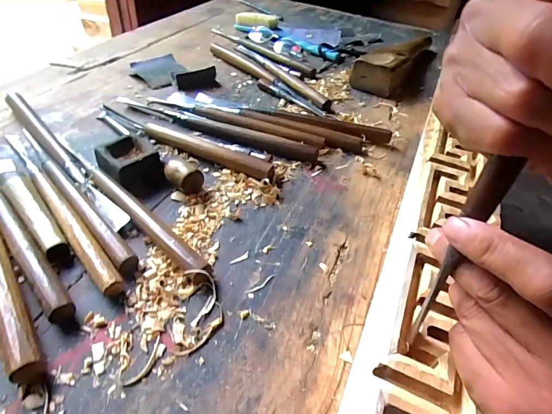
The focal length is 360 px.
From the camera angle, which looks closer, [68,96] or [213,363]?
[213,363]

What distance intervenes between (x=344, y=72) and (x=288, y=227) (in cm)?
37.5

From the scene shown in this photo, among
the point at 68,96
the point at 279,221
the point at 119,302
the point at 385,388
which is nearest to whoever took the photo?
the point at 385,388

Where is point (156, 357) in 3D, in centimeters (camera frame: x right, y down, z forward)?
(-7.7, 9.8, 23.2)

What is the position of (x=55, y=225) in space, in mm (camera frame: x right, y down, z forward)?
(-178, 15, 289)

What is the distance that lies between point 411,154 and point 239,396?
33.6 cm

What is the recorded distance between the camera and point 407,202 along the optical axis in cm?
34.7

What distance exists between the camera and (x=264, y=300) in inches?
10.60

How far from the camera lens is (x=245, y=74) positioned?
0.558 m

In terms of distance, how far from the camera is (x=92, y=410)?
8.21 inches

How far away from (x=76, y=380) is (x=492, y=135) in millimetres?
261

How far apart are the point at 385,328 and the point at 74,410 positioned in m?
0.195

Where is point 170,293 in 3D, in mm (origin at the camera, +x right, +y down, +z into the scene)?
(-78, 65, 267)

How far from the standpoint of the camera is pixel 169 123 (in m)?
0.441

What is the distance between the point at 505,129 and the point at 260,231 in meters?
0.214

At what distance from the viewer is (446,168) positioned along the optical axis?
0.366 m

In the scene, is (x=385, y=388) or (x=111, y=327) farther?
(x=111, y=327)

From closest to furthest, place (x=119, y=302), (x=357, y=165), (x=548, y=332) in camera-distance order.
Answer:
(x=548, y=332) < (x=119, y=302) < (x=357, y=165)

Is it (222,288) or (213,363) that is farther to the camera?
(222,288)

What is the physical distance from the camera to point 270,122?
1.432 feet

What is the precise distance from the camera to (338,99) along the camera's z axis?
1.718 ft

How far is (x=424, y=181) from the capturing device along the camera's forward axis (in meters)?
0.349

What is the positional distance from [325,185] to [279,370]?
19.9cm
